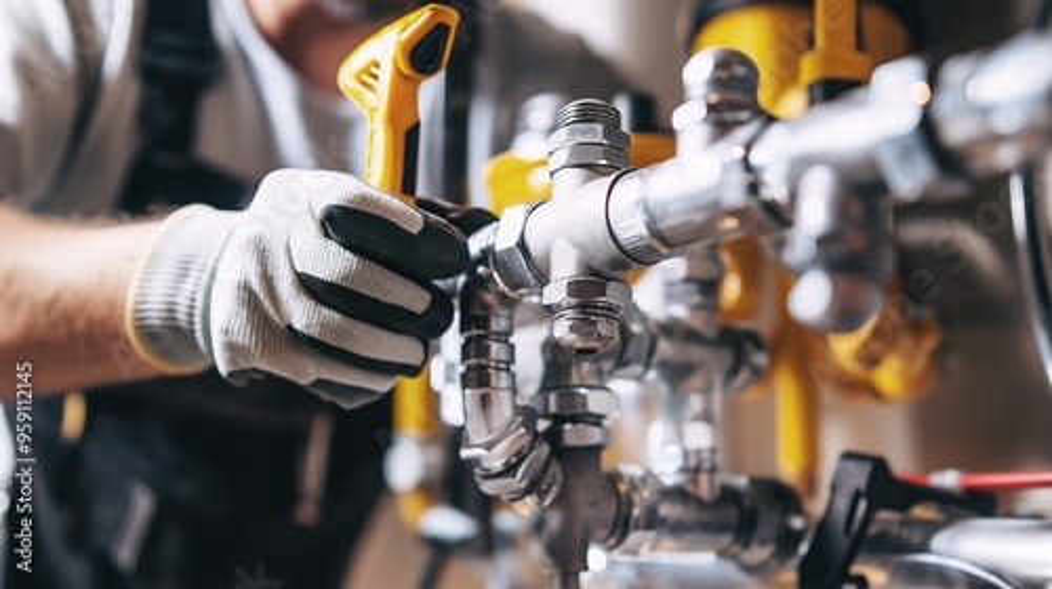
Tell me if the white work glove is wider than 70 mm.
Answer:
yep
Which is the longer object end to end, the hex nut at column 514, row 251 or the metal coupling at column 571, row 276?
Answer:
The metal coupling is bigger.
How wide is the metal coupling at column 571, row 276, for grasping purposes?
Answer:
Probably around 39 mm.
Report the depth value at the white work glove.
Answer:
Looks like 754 mm.
what depth is the metal coupling at column 571, row 276 at
Answer:
About 674 mm.
